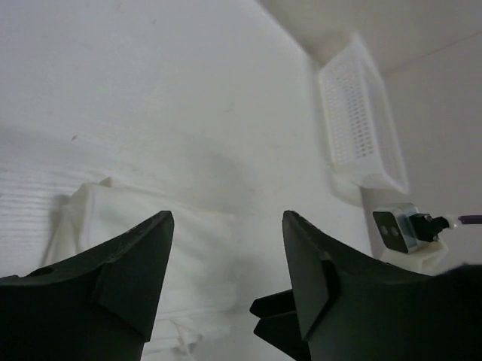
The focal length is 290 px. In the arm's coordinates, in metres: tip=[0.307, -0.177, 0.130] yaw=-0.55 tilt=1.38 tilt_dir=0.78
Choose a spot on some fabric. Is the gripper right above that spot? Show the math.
Fabric: pixel (106, 208)
Where the gripper would land: (105, 246)
Gap right in the picture ≈ -0.016 m
Gap up in the picture ≈ 0.022 m
Picture right, in the arm's axes = (cos(yaw), sin(yaw)) = (cos(-0.55), sin(-0.55)) = (0.853, -0.523)
Picture up, in the arm's axes = (-sin(yaw), cos(yaw)) = (0.523, 0.853)
Move = gap right × picture right + gap up × picture up = -0.016 × (0.853, -0.523) + 0.022 × (0.523, 0.853) = (-0.002, 0.027) m
New position = tip + move = (0.307, -0.177) + (-0.002, 0.027) = (0.305, -0.150) m
Distance to move = √((-0.002)² + 0.027²) = 0.027 m
Lined up (within 0.02 m)? 0.027 ≥ 0.02, so no
